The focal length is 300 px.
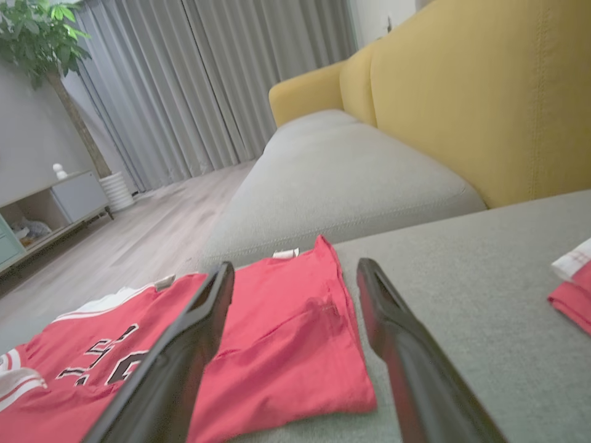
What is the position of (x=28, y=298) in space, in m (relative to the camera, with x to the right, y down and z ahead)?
(-1.503, 0.432, 1.618)

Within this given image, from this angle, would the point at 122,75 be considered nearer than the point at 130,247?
No

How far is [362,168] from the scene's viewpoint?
71.8cm

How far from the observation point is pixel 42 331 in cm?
38.1

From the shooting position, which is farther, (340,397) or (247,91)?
(247,91)

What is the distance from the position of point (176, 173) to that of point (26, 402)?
3.784 metres

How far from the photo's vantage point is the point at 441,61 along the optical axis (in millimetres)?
647

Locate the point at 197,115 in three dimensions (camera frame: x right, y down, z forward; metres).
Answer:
(-1.101, -1.187, 3.504)

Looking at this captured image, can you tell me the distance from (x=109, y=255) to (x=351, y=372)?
210.8 cm

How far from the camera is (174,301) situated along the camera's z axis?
0.346m

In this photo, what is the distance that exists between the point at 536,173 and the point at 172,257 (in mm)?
1503

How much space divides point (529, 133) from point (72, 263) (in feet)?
7.916

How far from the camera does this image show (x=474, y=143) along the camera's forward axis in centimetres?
56.8

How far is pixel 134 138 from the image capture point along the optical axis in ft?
11.805

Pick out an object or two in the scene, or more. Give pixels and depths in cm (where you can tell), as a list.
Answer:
- pale wood floor (156,227)
- yellow backrest (512,93): 45.2 cm
- potted plant (31,42): 245.3 cm

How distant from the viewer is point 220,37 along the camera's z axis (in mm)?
3228

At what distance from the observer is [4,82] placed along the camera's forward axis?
8.074 ft

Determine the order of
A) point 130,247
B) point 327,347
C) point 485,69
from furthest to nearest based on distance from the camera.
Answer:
point 130,247
point 485,69
point 327,347
